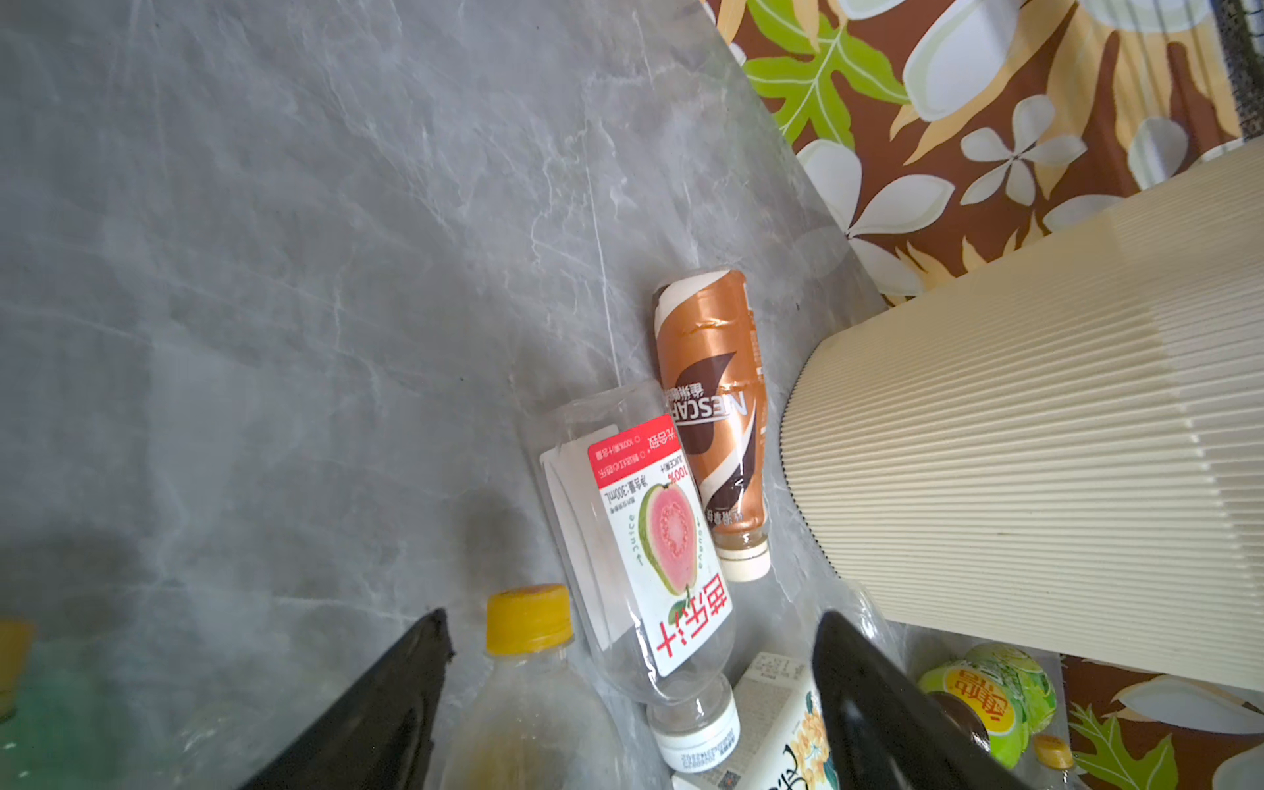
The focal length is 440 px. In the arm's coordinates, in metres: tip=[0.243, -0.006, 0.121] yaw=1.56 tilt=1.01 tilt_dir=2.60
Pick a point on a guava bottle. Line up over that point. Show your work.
Guava bottle: at (650, 540)
Spot straight below the gripper: (488, 611)
Gap right in the picture ≈ 0.062 m
Gap up in the picture ≈ 0.023 m
Picture right, in the arm's axes = (cos(yaw), sin(yaw)) = (cos(1.56), sin(1.56)) = (0.011, 1.000)
Picture up, in the arm's axes = (-sin(yaw), cos(yaw)) = (-1.000, 0.011)
Move = gap right × picture right + gap up × picture up = 0.062 × (0.011, 1.000) + 0.023 × (-1.000, 0.011) = (-0.022, 0.062) m
Goal = tip + move = (0.243, -0.006) + (-0.022, 0.062) = (0.221, 0.056) m
Length of the move = √((-0.022)² + 0.062²) = 0.066 m
Lined up already (within 0.02 m)? 0.066 ≥ 0.02, so no
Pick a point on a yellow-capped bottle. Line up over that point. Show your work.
Yellow-capped bottle: at (531, 619)
Spot straight below the gripper: (488, 611)
Gap right in the picture ≈ 0.012 m
Gap up in the picture ≈ -0.003 m
Picture right, in the arm's axes = (cos(yaw), sin(yaw)) = (cos(1.56), sin(1.56)) = (0.011, 1.000)
Picture up, in the arm's axes = (-sin(yaw), cos(yaw)) = (-1.000, 0.011)
Move = gap right × picture right + gap up × picture up = 0.012 × (0.011, 1.000) + (-0.003) × (-1.000, 0.011) = (0.003, 0.012) m
Goal = tip + move = (0.243, -0.006) + (0.003, 0.012) = (0.246, 0.006) m
Length of the move = √(0.003² + 0.012²) = 0.012 m
Lined up already (within 0.02 m)? 0.012 < 0.02, so yes
